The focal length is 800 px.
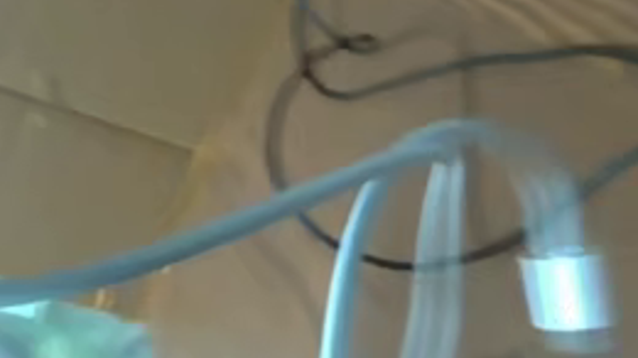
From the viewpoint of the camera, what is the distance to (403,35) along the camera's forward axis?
1.900 feet

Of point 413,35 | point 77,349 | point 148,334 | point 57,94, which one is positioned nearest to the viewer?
point 413,35

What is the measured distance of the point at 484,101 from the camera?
467 millimetres

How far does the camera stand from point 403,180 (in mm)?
517

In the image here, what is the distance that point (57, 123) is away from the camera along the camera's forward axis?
2.699ft

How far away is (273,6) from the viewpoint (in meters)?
0.840

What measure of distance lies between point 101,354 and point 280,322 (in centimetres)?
42.5

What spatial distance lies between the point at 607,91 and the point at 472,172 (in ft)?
0.326

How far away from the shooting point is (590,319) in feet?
1.138

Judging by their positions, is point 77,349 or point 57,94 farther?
point 77,349

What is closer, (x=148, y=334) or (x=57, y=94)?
(x=57, y=94)

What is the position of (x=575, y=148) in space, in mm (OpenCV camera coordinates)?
(128, -15, 387)

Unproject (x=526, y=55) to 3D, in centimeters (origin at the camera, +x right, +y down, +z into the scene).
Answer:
(11.9, -7.0, 44.4)

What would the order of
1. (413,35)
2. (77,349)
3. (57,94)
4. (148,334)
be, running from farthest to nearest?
(77,349), (148,334), (57,94), (413,35)

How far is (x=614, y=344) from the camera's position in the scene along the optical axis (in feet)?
1.083

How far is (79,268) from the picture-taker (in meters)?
0.891

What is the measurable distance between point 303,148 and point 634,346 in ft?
1.300

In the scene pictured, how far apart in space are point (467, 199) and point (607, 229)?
0.109 meters

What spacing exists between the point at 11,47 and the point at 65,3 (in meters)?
0.066

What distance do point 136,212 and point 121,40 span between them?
19.1 centimetres

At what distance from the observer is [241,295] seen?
0.694 m

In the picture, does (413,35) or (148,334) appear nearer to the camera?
(413,35)

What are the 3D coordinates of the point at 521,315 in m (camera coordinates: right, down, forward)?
(0.100, 0.067, 0.385)
